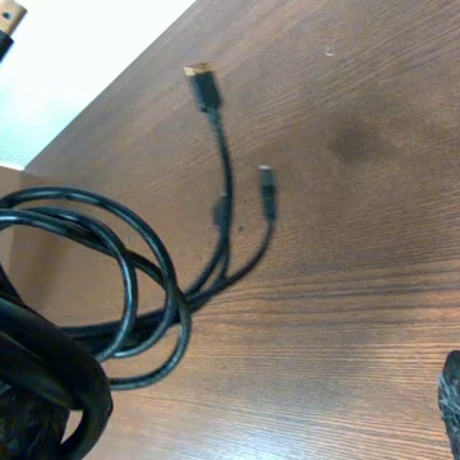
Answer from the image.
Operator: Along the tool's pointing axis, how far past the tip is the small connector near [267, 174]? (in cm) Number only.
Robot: 28.3
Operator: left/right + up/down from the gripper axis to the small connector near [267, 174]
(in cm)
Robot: right: 0.5 and down: 3.9
